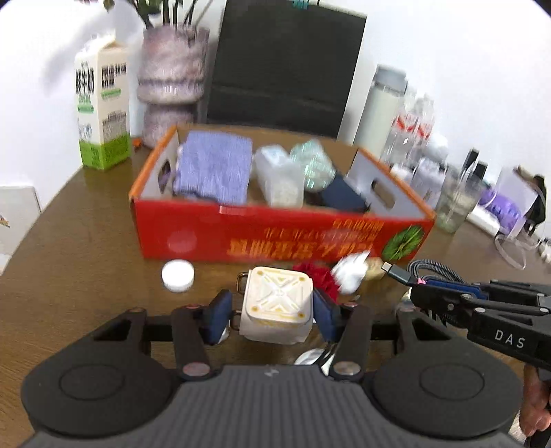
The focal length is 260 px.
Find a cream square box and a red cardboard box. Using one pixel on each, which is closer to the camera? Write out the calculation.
Cream square box: pixel (277, 305), depth ≈ 13.6 cm
Red cardboard box: pixel (276, 238), depth ≈ 23.6 cm
Depths: 13.6 < 23.6
Answer: cream square box
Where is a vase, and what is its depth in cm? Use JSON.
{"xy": [170, 86], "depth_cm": 36.6}
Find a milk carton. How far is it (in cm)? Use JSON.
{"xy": [102, 110], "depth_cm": 29.7}
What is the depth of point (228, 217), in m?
0.212
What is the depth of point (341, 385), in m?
0.052
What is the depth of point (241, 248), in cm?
23.8
